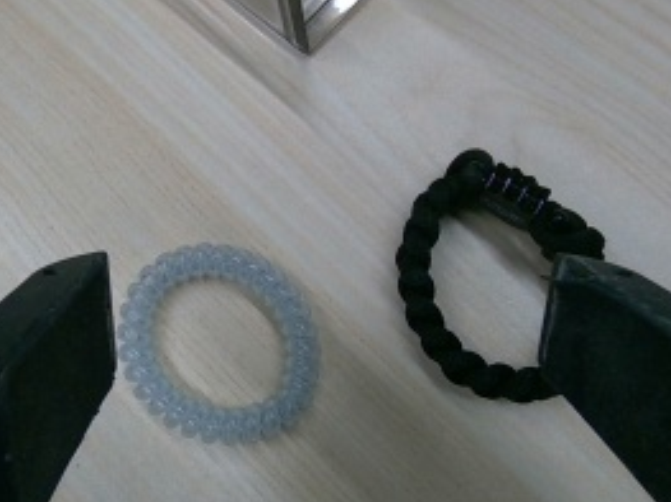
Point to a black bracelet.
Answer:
(480, 279)

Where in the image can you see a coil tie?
(218, 340)

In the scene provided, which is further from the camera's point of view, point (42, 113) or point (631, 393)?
point (42, 113)

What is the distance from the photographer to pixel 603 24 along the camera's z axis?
160 millimetres

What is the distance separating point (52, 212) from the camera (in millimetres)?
148

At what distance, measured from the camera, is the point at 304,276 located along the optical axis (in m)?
0.145

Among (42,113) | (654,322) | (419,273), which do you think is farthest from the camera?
(42,113)

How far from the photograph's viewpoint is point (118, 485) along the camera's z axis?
0.134m

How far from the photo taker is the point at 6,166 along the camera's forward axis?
150 mm

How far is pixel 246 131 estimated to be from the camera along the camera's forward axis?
153 millimetres

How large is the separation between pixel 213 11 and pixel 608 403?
142 mm

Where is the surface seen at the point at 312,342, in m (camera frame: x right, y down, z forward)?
(-0.006, 0.023, 0.139)

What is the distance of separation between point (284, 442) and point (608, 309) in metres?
0.085

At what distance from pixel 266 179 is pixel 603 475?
0.360 ft

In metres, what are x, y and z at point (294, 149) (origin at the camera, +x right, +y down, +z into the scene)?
(-0.012, -0.028, 0.152)

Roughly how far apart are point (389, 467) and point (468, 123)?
9.2 centimetres

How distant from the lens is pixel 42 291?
0.246 feet

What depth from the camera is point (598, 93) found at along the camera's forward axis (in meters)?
0.156

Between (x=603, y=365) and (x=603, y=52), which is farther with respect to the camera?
(x=603, y=52)
